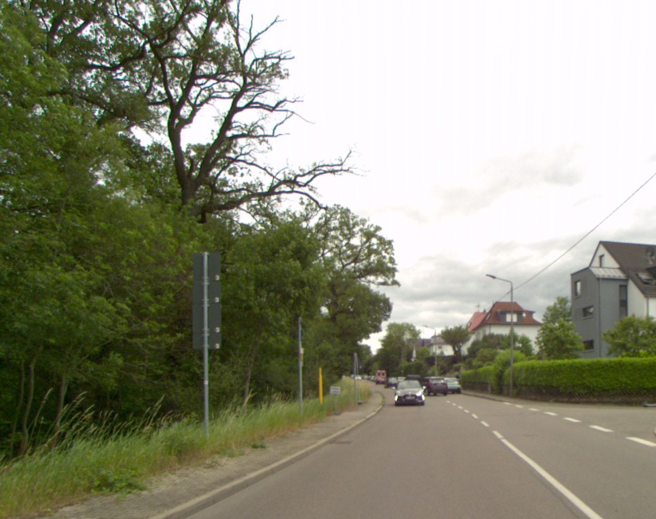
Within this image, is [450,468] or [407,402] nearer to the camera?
[450,468]

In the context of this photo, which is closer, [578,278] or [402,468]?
[402,468]

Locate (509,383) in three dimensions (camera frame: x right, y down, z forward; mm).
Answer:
(12669, 8348, 31953)

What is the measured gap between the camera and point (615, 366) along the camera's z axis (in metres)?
23.5

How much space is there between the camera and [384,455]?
1017 centimetres

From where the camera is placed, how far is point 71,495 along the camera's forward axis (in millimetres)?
6500

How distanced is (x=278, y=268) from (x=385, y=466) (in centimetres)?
1353

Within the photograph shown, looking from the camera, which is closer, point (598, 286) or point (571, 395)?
point (571, 395)

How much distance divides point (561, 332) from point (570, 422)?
1688 cm

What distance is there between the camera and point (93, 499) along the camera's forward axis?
676 centimetres

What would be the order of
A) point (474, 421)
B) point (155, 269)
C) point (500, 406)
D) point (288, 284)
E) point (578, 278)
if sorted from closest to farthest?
point (474, 421) < point (155, 269) < point (288, 284) < point (500, 406) < point (578, 278)

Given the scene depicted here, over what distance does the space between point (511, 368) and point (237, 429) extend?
24039 millimetres

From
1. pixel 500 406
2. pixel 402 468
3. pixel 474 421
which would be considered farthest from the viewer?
pixel 500 406

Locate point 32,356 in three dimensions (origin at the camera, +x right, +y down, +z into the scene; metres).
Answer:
(-6.85, 2.44, 13.22)

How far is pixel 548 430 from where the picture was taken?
12.6 metres

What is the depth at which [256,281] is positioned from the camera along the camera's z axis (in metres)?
23.6

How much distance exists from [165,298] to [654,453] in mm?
14539

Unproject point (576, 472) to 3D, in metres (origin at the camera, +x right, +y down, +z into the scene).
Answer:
(4.06, 3.38, 6.97)

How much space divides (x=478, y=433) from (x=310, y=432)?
5.05 m

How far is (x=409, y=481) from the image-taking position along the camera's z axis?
24.2 ft

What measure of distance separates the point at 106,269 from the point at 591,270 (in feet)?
121

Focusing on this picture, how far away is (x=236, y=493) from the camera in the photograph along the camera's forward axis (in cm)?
699

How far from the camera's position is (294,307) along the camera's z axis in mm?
22279
